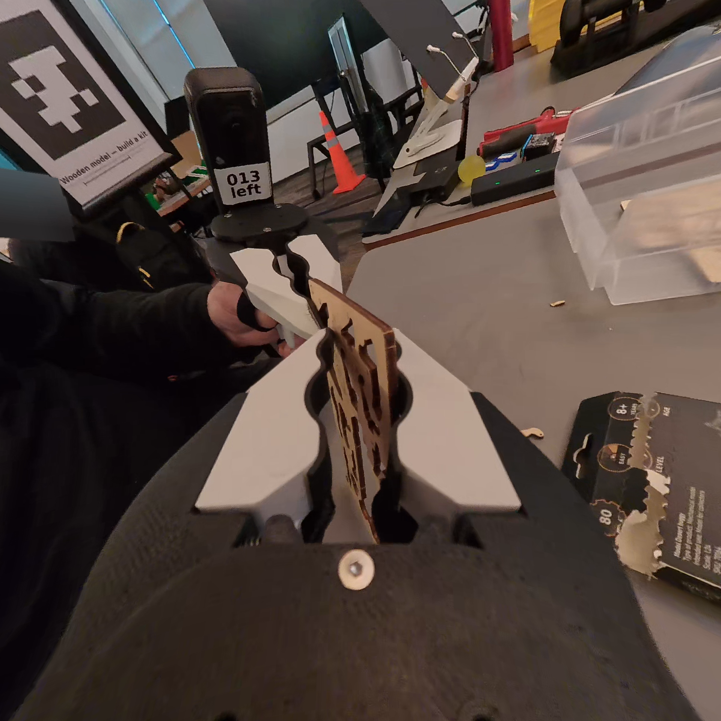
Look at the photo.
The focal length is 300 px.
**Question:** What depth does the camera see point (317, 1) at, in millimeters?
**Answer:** 2490 millimeters

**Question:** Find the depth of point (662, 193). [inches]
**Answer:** 7.4 inches

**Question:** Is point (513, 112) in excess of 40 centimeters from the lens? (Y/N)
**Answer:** Y

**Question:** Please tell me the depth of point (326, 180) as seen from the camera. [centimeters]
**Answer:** 391.9 centimeters

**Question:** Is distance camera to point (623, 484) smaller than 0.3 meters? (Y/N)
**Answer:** Y

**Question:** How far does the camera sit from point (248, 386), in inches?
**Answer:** 15.4 inches

